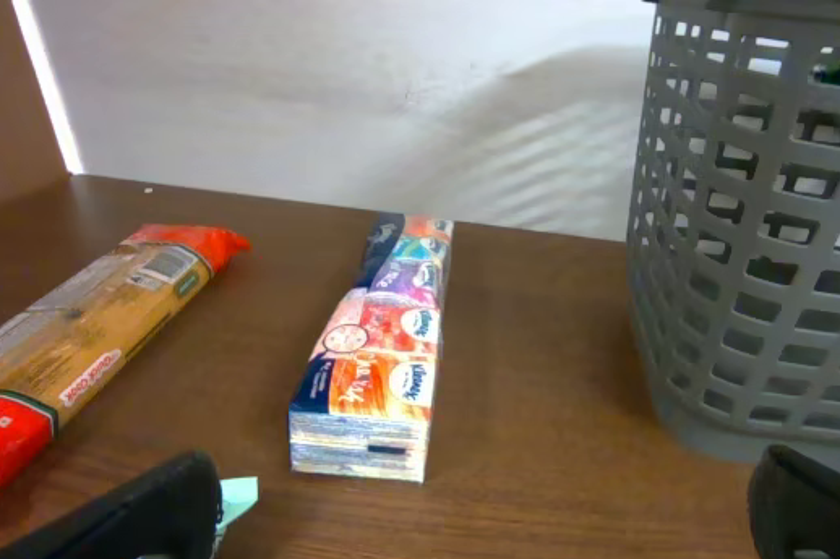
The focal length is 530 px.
If the gripper moves 20 centimetres in the direction it points, is it still short of the green packet, or not?
Answer: No
Which way should I jog the tool to line it up with the green packet, left or right?
Answer: Left
